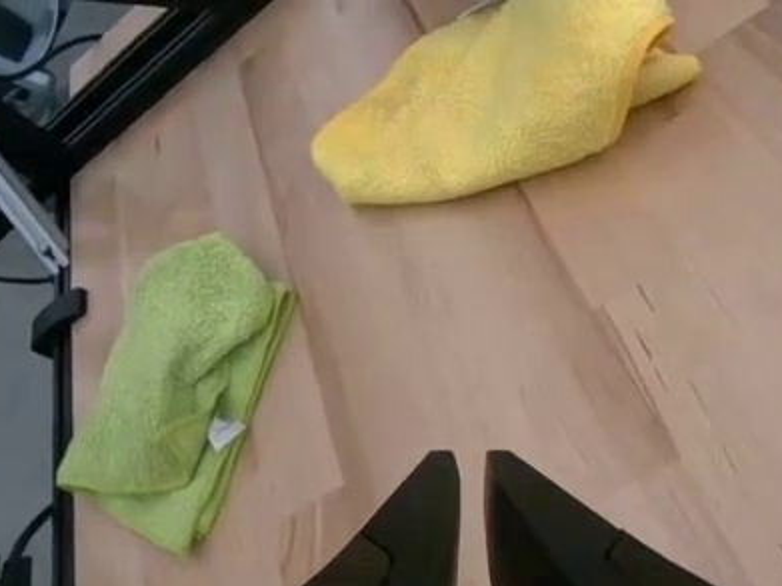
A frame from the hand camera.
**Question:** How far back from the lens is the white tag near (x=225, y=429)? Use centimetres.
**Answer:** 34.5 centimetres

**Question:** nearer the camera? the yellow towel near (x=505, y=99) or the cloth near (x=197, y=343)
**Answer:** The yellow towel

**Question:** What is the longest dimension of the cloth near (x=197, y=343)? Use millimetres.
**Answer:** 167 millimetres

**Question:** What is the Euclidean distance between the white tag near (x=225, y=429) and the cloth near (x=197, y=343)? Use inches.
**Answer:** 2.1 inches

